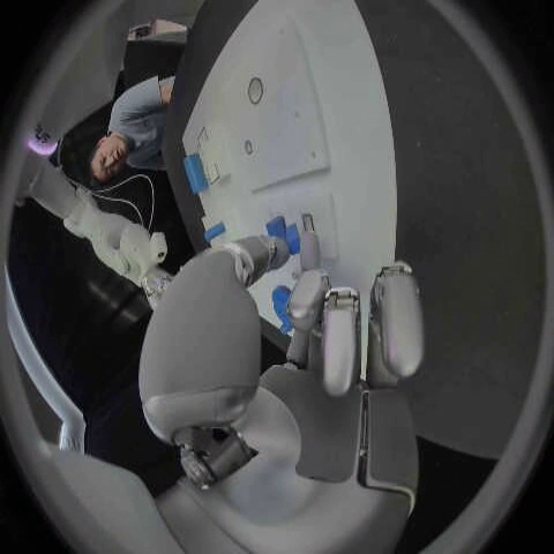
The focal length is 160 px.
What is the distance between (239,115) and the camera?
0.138 m

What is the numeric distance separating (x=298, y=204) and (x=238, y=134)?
103mm

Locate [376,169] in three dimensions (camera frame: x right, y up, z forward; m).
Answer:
(0.071, 0.063, 0.090)

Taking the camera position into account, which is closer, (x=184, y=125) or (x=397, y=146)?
(x=397, y=146)

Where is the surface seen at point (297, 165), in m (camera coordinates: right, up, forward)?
(0.016, 0.079, 0.125)

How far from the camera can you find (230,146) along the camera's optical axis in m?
0.170

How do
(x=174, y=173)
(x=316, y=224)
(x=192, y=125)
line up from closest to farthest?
(x=316, y=224)
(x=192, y=125)
(x=174, y=173)

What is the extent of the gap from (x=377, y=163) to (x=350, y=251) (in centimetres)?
6.7

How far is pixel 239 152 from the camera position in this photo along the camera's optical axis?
165mm

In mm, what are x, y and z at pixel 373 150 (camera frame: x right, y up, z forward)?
(67, 72, 85)

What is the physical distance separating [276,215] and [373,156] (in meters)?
0.112

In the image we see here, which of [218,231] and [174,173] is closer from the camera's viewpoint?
[218,231]

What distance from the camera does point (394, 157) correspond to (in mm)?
78

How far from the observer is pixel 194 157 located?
0.775ft

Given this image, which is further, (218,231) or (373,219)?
(218,231)

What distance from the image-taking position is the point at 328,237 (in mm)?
138

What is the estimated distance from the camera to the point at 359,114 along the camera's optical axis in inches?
3.09

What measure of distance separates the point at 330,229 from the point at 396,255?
0.199 ft

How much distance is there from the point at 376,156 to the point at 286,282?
0.168 metres

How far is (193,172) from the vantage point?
0.242 m

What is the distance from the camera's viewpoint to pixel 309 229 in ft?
0.464

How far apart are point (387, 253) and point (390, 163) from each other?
58 millimetres

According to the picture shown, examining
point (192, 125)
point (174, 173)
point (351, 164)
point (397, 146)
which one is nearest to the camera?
point (397, 146)
